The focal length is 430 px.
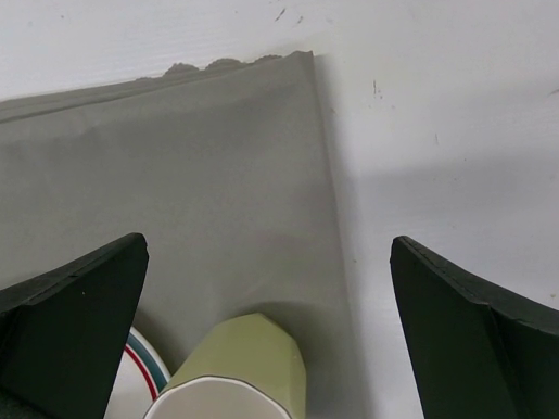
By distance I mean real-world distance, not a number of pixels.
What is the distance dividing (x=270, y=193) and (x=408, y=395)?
18.2cm

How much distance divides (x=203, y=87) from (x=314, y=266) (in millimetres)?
146

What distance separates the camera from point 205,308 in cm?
32.3

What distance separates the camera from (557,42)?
277mm

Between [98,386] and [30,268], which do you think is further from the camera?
[30,268]

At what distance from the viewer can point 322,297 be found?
0.307 metres

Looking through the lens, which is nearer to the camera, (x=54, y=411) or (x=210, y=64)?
(x=54, y=411)

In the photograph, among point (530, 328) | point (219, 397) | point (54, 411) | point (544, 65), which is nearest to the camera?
point (530, 328)

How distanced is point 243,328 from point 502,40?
10.20 inches

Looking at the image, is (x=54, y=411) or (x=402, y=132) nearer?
(x=54, y=411)

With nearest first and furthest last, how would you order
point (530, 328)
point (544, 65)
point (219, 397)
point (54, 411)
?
1. point (530, 328)
2. point (54, 411)
3. point (219, 397)
4. point (544, 65)

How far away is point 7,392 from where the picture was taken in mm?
81

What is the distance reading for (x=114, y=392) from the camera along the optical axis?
0.336m

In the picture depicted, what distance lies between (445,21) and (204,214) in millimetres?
216

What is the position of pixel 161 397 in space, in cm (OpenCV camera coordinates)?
(-6.0, 9.5, 21.8)

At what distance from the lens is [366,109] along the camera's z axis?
0.978 feet

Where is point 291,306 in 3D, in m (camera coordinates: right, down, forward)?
(0.009, 0.070, 0.312)

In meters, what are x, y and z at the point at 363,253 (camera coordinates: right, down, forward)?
(0.061, 0.032, 0.312)

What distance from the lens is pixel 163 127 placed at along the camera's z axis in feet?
0.989

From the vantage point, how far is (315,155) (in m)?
0.281

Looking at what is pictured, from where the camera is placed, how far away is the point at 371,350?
320mm

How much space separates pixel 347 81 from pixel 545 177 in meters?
0.152

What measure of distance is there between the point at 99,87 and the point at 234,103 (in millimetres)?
110
